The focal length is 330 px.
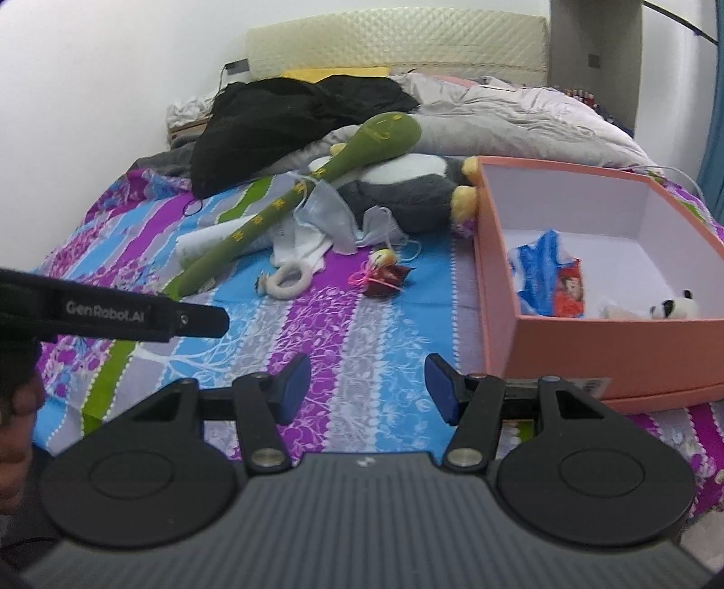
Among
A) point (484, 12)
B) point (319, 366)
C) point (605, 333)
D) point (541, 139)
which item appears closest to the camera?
point (605, 333)

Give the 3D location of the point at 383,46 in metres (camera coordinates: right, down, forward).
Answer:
(0.097, -1.345, 1.610)

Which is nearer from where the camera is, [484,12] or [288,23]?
[484,12]

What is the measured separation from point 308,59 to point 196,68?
79.8 centimetres

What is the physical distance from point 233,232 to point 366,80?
0.82m

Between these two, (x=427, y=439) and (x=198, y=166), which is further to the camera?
(x=198, y=166)

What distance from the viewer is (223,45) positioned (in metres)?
1.67

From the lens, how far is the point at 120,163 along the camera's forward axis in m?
1.31

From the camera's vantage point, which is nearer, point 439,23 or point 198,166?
point 198,166

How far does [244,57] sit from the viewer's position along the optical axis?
5.683ft

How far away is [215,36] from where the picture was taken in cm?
162.2

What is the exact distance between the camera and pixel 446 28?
4.937 ft

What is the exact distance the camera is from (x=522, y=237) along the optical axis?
48.3cm

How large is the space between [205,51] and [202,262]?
211.8 centimetres

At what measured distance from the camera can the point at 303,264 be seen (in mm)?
441

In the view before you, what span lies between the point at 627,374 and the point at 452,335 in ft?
0.61

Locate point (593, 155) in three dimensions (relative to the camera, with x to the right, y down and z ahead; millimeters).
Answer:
(564, -308, 660)

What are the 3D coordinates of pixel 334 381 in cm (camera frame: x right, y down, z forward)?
(-3.1, 9.6, 30.5)

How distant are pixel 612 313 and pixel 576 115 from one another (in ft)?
3.35

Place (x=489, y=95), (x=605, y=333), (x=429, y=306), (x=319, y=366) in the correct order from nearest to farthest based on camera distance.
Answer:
(x=605, y=333), (x=319, y=366), (x=429, y=306), (x=489, y=95)

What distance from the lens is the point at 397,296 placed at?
1.301ft

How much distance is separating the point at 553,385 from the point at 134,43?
2.16m

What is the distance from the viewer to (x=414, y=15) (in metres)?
1.48
